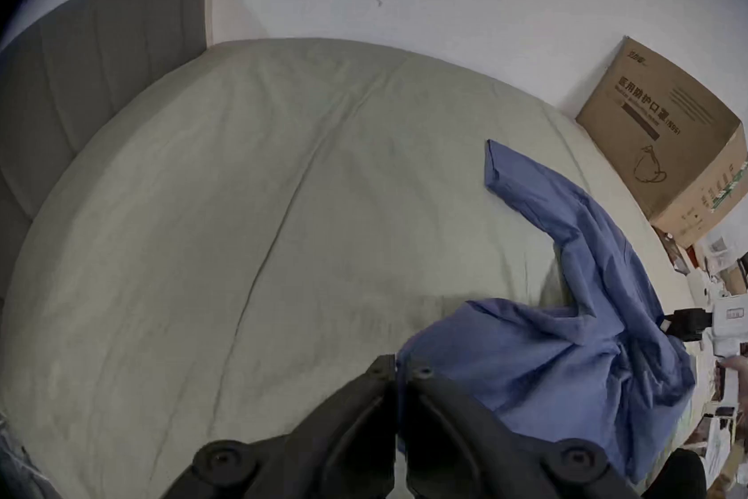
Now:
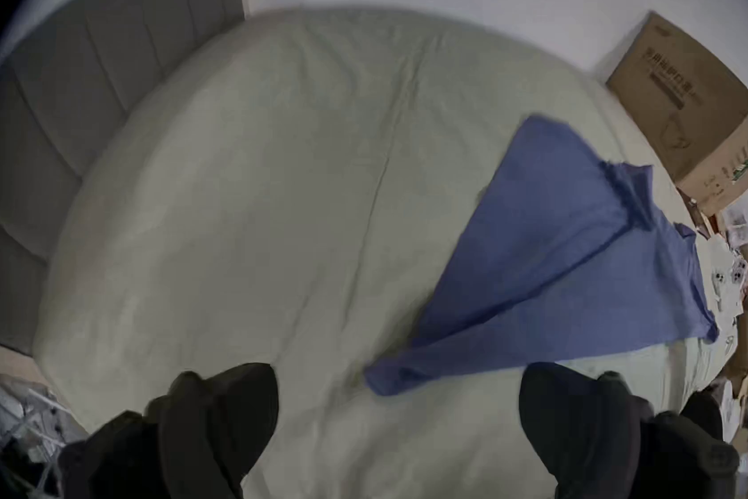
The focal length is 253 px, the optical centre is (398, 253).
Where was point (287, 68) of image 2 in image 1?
[215, 110]
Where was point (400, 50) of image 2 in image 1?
[339, 88]
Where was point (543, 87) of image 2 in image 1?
[500, 125]
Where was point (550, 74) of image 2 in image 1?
[512, 111]
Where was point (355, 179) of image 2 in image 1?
[233, 252]
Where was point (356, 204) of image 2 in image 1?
[227, 284]
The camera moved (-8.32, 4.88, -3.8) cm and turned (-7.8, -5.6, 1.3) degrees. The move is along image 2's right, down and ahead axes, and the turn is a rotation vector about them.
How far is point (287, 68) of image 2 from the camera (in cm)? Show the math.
In image 1: (215, 110)
Lens distortion: too large to triangulate
Depth by eye: about 32.2 cm
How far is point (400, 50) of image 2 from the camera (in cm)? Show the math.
In image 1: (339, 88)
Lens distortion: too large to triangulate
Depth by eye: about 39.1 cm
